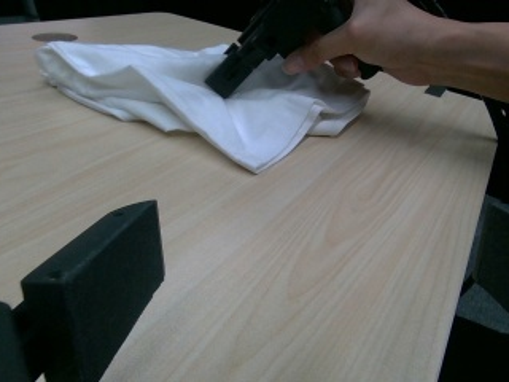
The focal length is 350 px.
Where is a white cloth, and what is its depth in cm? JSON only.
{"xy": [134, 81], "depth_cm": 27.9}
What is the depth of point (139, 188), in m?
0.214
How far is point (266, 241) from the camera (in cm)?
19.0
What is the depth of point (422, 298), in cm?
17.0
